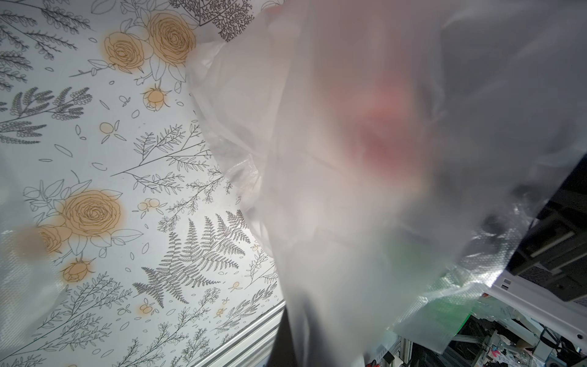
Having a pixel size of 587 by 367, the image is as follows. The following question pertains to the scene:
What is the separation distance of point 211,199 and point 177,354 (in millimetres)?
212

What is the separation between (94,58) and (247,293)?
0.314 m

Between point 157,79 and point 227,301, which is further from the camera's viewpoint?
point 227,301

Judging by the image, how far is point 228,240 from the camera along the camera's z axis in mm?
281

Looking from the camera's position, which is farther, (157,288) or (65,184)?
(157,288)

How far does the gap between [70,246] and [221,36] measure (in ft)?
0.789

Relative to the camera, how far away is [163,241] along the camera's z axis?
0.236 metres

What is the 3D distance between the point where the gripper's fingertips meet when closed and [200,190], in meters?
0.192

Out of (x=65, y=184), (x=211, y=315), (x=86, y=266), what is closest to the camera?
(x=65, y=184)

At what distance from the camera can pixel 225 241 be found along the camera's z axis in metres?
0.279

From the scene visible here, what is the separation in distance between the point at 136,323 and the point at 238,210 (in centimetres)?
16.7

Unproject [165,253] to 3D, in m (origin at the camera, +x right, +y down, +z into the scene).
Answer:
(-0.153, 0.078, 0.241)

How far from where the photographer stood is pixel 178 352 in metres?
0.282

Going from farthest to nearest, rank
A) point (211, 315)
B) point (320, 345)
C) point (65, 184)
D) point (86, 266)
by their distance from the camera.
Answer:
point (211, 315)
point (86, 266)
point (65, 184)
point (320, 345)

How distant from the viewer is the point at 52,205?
0.179 m

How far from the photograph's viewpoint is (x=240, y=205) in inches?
10.88

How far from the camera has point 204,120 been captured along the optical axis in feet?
0.733

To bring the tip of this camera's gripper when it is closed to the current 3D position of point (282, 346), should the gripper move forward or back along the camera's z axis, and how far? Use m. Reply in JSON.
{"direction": "back", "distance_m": 0.032}

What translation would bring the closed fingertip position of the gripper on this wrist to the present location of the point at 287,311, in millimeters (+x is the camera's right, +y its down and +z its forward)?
(-4, -5, -17)

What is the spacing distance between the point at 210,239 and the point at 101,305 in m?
0.120

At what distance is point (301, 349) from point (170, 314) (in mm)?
280

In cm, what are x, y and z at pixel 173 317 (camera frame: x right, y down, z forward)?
(-15.8, 16.3, 26.6)

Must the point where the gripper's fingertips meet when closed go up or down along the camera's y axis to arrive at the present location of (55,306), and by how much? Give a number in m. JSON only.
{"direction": "down", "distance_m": 0.061}

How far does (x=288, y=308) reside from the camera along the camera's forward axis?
79 millimetres

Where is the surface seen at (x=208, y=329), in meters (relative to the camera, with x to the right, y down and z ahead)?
(-0.127, 0.200, 0.300)

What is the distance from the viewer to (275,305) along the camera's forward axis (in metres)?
0.364

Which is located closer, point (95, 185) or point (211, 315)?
point (95, 185)
